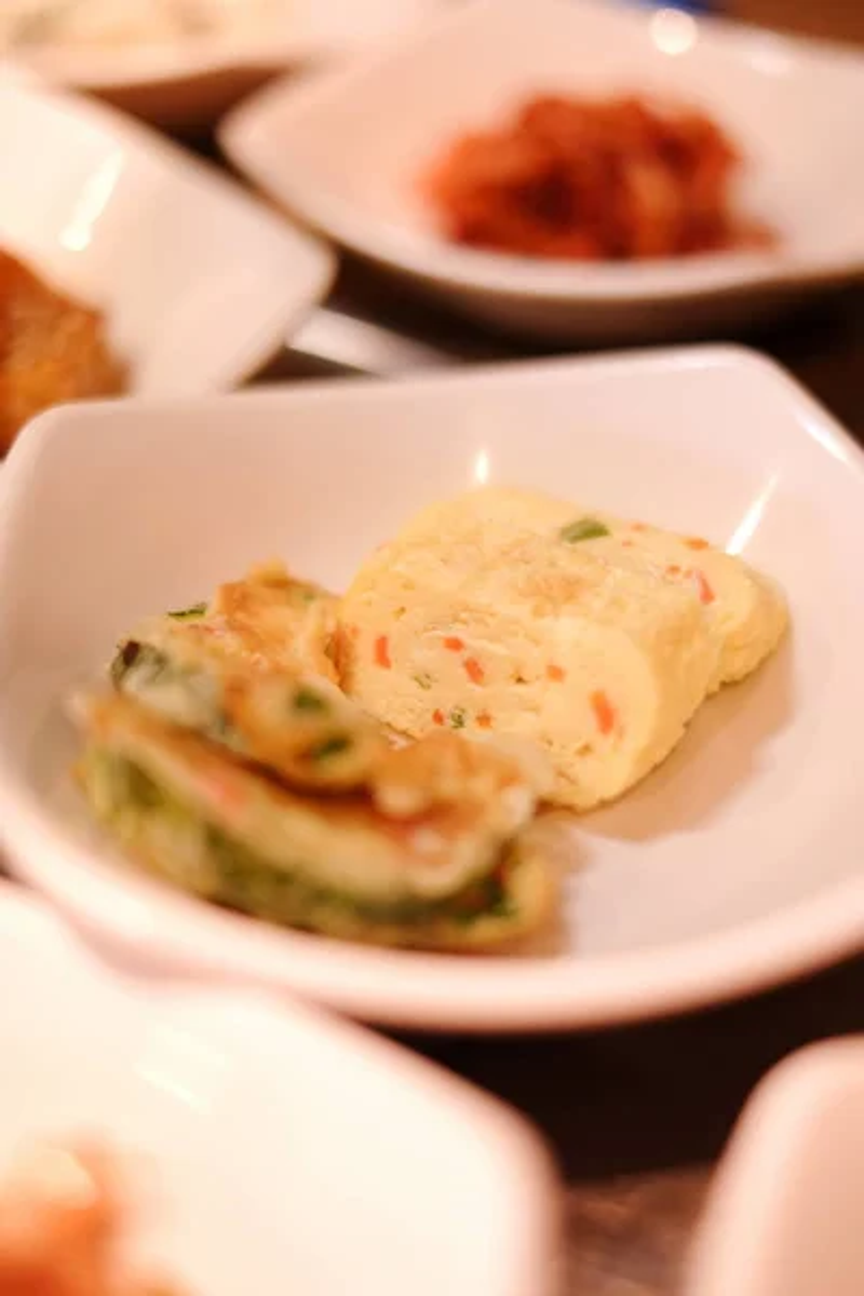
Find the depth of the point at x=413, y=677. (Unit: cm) ~27.2 centimeters.
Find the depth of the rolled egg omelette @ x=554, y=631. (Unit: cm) ~27.0 centimeters.
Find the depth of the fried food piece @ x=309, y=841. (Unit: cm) ~22.6 centimeters.
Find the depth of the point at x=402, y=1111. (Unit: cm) ~20.4 centimeters.
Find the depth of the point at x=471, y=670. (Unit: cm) ~27.1 centimeters.
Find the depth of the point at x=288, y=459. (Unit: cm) ~30.5 centimeters.
